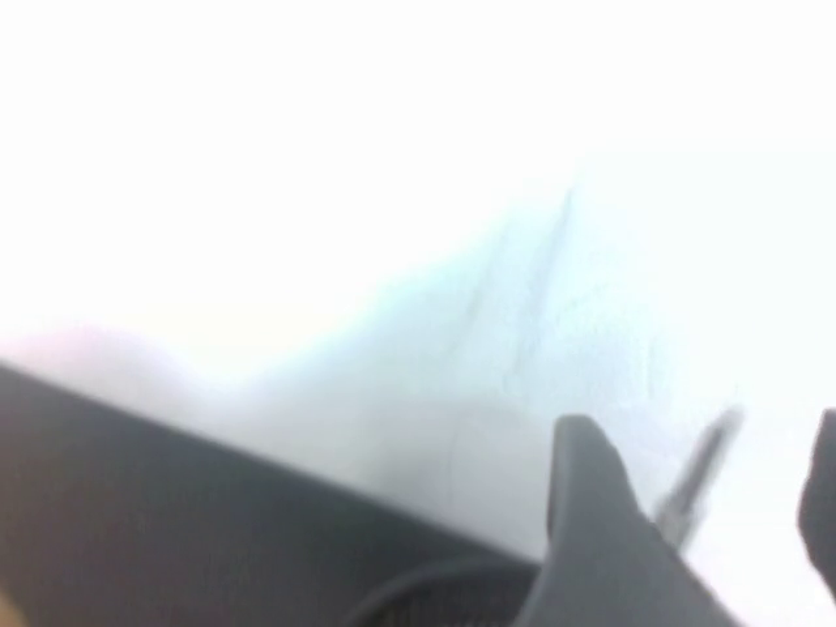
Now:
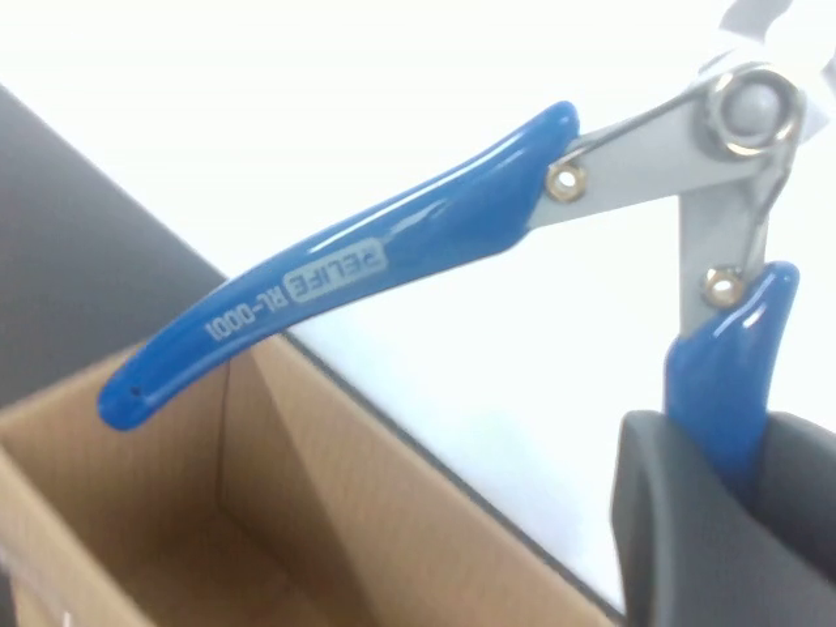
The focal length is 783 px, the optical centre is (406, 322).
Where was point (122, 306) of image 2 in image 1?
out of view
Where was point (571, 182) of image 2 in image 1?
moved
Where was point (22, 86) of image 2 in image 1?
out of view
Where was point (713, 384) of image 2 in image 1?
moved
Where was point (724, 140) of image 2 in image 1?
moved
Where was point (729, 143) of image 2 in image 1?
moved
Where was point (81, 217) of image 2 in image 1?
out of view
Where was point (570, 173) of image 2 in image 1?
moved
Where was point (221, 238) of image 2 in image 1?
out of view
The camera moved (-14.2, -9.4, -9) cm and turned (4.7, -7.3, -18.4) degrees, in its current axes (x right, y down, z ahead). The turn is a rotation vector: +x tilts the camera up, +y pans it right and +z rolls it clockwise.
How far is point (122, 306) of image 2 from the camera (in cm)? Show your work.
In image 1: out of view, so can't triangulate
Depth by eye ~ 47.6 cm
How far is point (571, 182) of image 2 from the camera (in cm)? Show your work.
In image 1: it moved, so can't triangulate
Depth by eye ~ 10.7 cm
